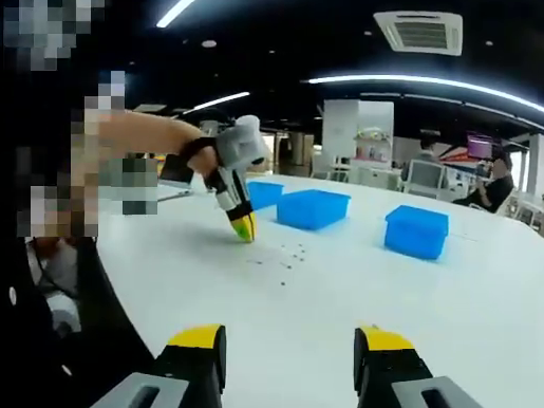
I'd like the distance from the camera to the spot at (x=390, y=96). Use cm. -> The spot at (x=390, y=96) has a depth from the camera of 396.5 centimetres.
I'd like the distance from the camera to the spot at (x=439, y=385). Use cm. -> The spot at (x=439, y=385) has a depth from the camera of 3.8 centimetres.
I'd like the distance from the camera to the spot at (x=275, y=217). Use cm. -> The spot at (x=275, y=217) has a depth from the camera of 53.6 centimetres.
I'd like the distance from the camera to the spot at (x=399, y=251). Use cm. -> The spot at (x=399, y=251) has a depth from the camera of 34.1 centimetres.
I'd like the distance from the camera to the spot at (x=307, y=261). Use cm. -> The spot at (x=307, y=261) has a depth from the camera of 31.9 centimetres.
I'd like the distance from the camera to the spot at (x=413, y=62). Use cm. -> The spot at (x=413, y=62) has a depth from the camera of 233.6 centimetres.
